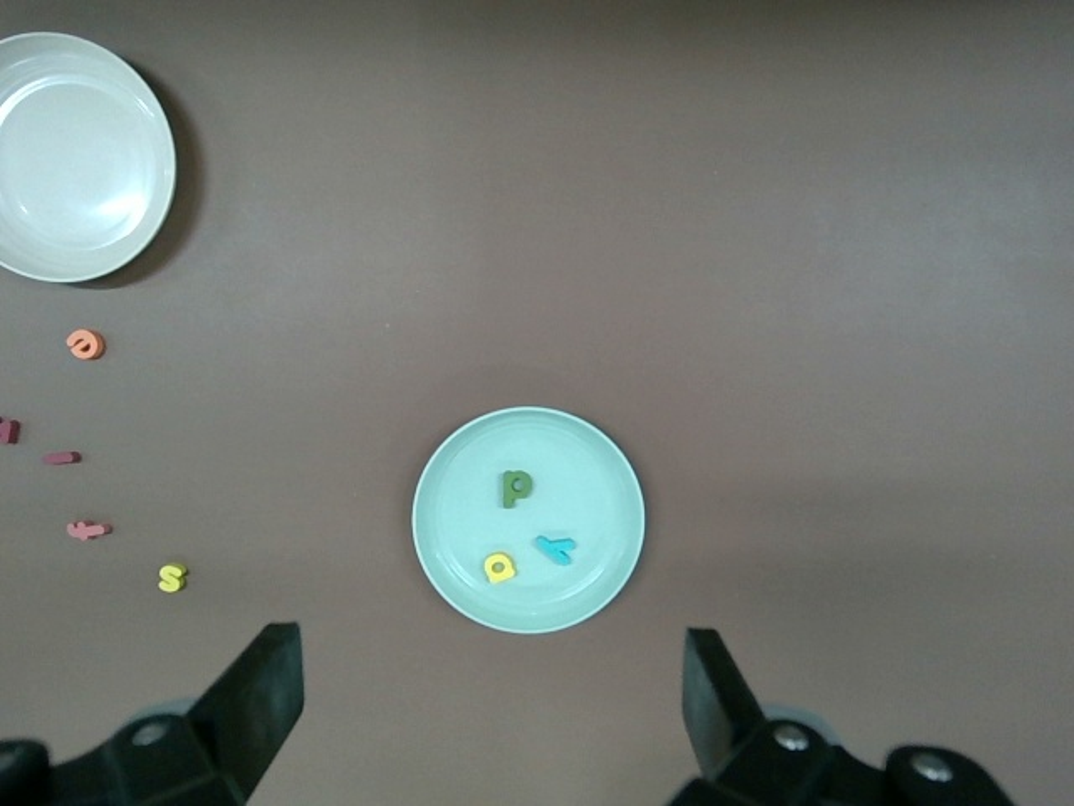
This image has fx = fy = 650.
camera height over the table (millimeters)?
567
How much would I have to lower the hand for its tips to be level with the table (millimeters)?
410
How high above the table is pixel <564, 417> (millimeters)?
21
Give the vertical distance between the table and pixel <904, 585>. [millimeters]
0
